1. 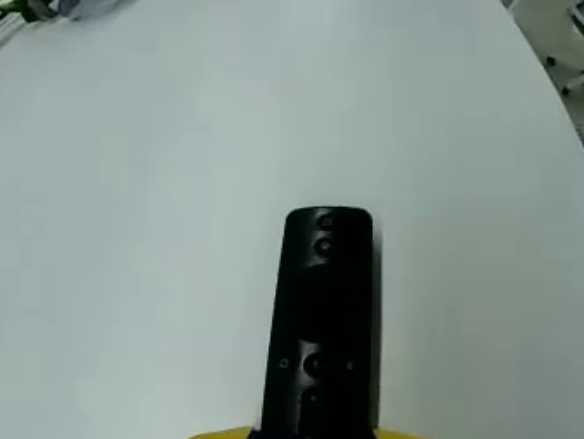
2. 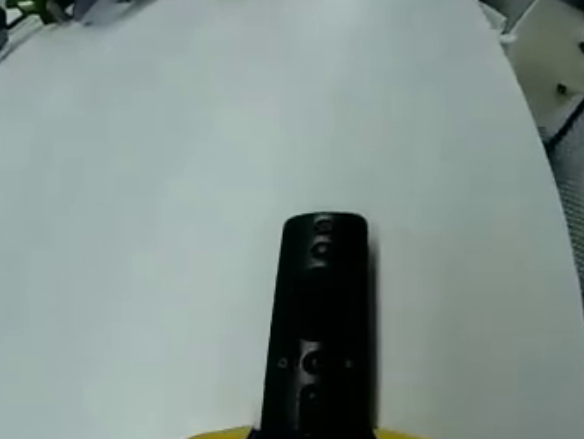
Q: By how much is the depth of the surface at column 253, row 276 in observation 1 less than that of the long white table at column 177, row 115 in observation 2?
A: 8.1 centimetres
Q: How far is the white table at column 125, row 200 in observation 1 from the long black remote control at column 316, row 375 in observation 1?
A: 14.3 centimetres
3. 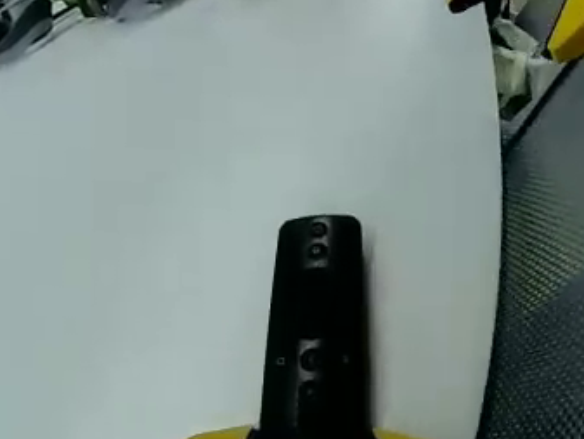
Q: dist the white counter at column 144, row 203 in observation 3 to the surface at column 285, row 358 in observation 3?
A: 13.5 centimetres
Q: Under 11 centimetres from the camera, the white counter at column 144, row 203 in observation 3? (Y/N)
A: N
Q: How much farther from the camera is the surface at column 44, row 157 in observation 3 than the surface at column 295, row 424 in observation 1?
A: 15.0 centimetres
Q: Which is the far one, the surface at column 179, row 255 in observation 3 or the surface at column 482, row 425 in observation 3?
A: the surface at column 179, row 255 in observation 3
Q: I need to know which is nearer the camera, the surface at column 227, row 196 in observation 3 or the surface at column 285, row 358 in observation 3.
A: the surface at column 285, row 358 in observation 3
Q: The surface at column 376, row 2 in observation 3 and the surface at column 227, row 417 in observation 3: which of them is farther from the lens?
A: the surface at column 376, row 2 in observation 3
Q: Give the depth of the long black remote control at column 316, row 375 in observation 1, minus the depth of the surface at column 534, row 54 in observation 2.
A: -172.5 centimetres
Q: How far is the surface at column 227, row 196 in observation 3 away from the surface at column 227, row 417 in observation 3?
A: 11.9 centimetres
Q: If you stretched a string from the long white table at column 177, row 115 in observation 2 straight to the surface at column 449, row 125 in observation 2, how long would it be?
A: 18.9 centimetres
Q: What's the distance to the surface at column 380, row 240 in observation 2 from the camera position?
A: 17.8 centimetres
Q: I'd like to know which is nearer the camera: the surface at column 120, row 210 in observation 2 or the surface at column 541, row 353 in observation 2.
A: the surface at column 541, row 353 in observation 2
